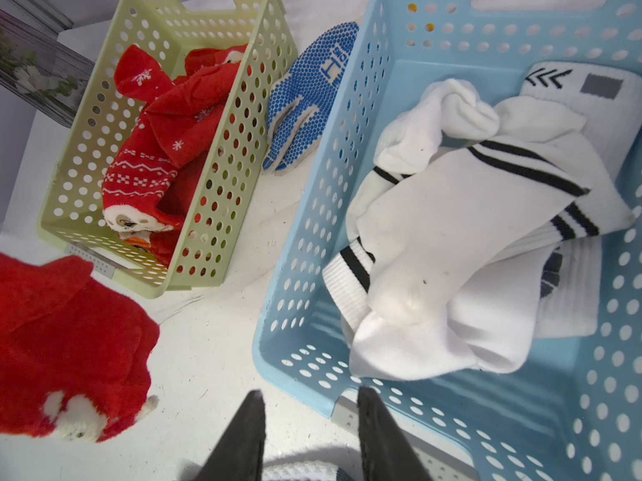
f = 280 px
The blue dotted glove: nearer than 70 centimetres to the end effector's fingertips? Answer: Yes
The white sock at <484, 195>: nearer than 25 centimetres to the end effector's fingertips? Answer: Yes
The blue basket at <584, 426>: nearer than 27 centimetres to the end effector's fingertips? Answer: Yes
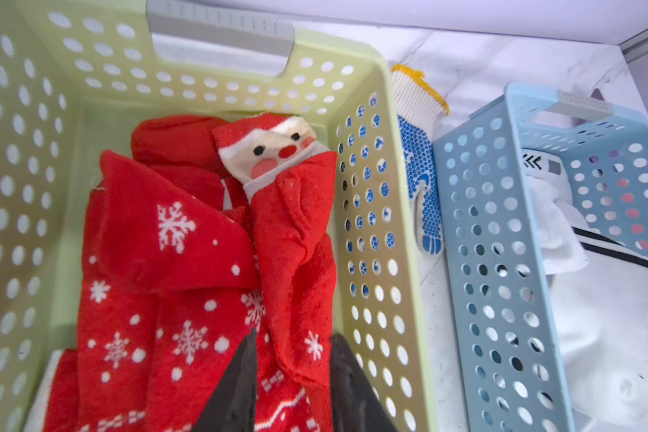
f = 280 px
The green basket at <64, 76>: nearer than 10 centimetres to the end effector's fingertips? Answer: No
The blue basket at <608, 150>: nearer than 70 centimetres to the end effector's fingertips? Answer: Yes
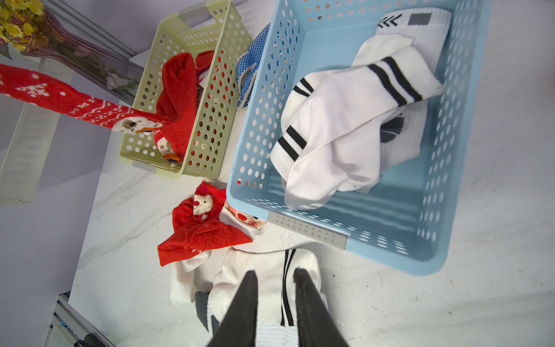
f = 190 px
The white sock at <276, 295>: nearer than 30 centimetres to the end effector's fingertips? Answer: Yes
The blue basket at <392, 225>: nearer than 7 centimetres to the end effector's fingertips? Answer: No
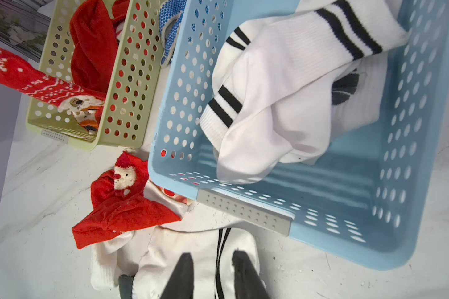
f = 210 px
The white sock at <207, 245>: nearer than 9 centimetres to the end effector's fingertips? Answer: No
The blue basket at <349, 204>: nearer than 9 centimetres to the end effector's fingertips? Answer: No
